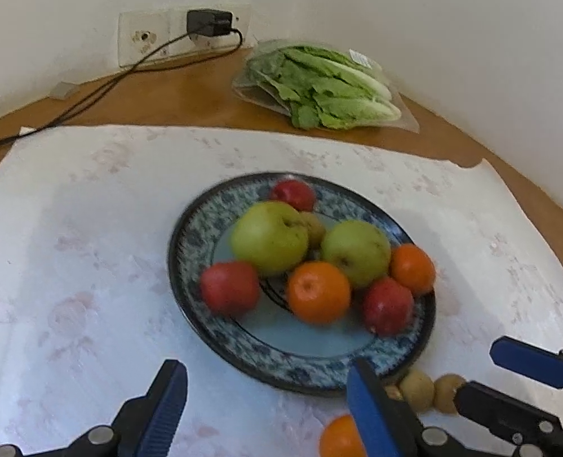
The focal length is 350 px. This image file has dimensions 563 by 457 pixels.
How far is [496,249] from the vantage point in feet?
1.02

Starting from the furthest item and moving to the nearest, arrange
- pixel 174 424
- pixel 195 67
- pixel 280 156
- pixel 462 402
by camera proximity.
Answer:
pixel 195 67 → pixel 280 156 → pixel 462 402 → pixel 174 424

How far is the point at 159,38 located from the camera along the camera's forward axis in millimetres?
457

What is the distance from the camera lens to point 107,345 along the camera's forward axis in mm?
159

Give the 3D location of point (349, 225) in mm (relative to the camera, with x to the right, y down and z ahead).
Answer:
(41, -2, 206)

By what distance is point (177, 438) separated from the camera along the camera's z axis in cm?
13.5

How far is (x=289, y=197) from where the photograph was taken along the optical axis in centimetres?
23.4

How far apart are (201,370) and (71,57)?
0.44m

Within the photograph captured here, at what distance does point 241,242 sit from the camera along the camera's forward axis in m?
0.19

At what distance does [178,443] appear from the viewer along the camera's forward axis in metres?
0.13

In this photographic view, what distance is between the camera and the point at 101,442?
2.41 inches

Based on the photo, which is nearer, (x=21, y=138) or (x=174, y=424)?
(x=174, y=424)

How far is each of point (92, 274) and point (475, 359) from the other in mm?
267

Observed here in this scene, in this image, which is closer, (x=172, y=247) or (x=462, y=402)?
(x=462, y=402)

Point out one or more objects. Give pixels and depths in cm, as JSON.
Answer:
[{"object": "blue patterned plate", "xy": [296, 373], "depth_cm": 16.5}, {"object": "white floral cloth", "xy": [65, 300], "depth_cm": 17.1}]

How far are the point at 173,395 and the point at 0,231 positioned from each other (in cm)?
20.8

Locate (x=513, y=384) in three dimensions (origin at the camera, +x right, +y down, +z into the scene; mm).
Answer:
(179, 110, 199)

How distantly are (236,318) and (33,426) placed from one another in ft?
0.42
